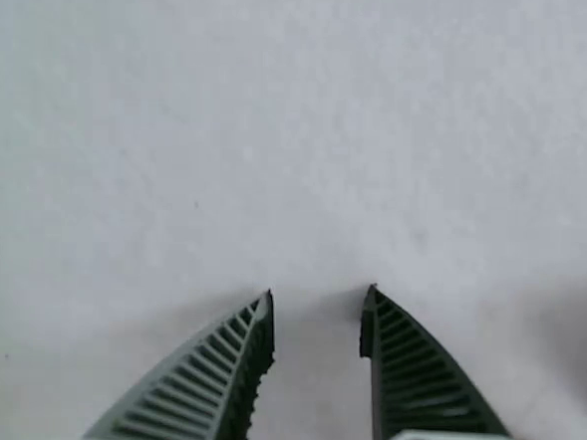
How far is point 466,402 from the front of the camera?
0.08 m

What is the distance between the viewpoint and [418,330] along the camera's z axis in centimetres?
9.4

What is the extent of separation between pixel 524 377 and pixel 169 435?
0.10 meters

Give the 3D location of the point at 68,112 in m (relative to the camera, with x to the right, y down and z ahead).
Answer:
(-0.060, -0.028, 0.121)

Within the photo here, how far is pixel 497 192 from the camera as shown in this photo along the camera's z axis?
119 millimetres

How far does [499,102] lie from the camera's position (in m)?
0.12

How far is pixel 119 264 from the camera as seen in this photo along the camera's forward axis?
127 millimetres

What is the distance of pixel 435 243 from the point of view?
0.12 m

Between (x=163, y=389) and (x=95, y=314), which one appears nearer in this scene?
(x=163, y=389)

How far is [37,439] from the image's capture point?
13.8 centimetres

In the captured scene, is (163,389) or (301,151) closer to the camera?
(163,389)

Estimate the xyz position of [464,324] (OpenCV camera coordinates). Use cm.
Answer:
(4.8, 2.9, 12.4)

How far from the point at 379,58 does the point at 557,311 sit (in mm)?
84

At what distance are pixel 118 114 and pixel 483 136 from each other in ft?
0.32

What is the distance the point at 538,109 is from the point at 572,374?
0.244 feet

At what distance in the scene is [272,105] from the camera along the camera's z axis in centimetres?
11.8

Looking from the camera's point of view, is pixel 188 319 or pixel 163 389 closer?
pixel 163 389

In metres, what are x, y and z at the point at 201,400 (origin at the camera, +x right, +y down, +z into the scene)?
(-0.017, 0.034, 0.085)

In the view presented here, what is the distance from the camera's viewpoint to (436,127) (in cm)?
11.7

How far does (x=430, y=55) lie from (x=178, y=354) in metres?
0.09

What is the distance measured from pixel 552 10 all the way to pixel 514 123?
29 mm
